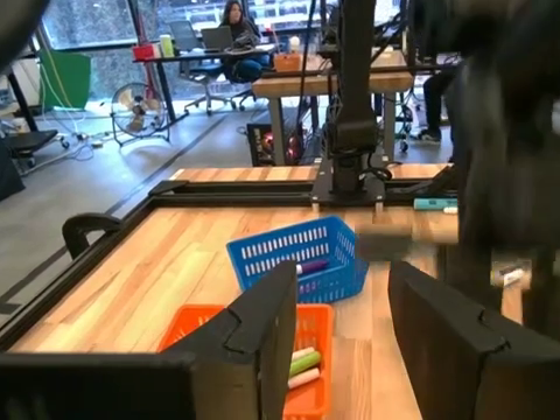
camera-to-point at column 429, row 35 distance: 0.8 ft.
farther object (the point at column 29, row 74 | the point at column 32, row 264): The point at column 29, row 74.
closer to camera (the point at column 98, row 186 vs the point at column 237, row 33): The point at column 98, row 186.
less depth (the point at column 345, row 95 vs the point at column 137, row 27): The point at column 345, row 95.
